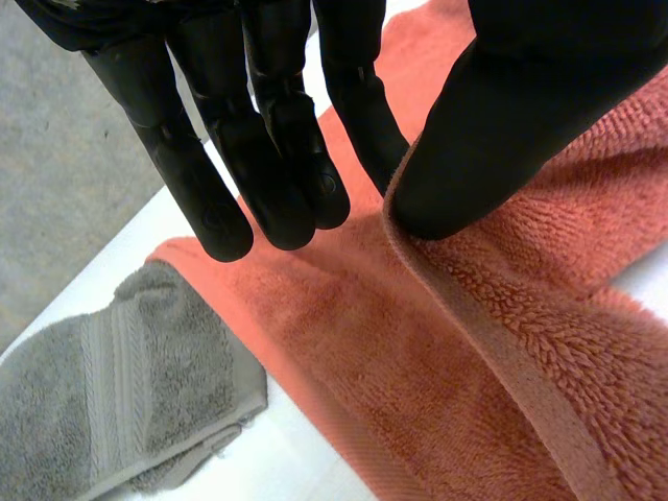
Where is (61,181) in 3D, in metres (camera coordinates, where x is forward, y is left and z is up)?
(0.539, 0.363, 0.097)

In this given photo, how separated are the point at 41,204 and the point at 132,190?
0.11 m

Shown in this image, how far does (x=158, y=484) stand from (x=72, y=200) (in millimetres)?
481

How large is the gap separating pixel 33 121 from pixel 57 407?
0.43m

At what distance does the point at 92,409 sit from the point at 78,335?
5.2 cm

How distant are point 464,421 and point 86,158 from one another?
58.7 cm

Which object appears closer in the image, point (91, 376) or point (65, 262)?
point (91, 376)

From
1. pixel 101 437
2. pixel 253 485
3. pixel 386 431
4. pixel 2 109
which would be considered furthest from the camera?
pixel 2 109

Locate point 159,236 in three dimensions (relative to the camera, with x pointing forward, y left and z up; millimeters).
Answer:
(459, 198, 20)

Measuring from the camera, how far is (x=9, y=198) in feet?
1.69

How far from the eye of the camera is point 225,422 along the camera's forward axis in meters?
0.20

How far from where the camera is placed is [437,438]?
139 mm

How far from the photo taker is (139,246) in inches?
19.12

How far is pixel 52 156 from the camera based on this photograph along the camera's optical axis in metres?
0.53

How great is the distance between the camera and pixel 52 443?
0.22m

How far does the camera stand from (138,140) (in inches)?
22.57

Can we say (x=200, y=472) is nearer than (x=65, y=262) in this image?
Yes

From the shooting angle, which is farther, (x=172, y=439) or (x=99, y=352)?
(x=99, y=352)

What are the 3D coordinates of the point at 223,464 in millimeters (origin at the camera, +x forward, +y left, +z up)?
(191, 52, -99)

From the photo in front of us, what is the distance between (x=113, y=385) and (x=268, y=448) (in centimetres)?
10.8

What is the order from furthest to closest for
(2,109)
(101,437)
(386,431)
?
1. (2,109)
2. (101,437)
3. (386,431)

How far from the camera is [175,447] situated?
0.20 metres

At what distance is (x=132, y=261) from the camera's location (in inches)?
18.31
